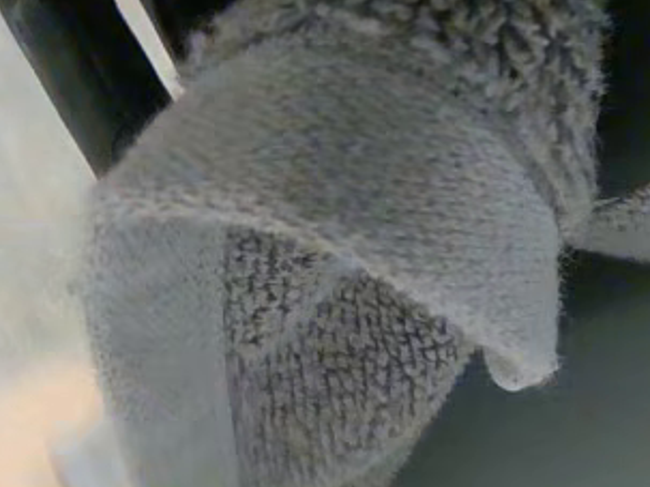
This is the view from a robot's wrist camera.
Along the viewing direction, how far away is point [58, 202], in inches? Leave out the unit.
22.4

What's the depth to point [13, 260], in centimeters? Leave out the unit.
56.7

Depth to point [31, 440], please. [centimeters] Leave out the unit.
35.3

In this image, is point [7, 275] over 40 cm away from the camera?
Yep.

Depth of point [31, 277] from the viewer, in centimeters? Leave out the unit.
57.2

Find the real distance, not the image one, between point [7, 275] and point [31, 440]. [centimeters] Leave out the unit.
23.9

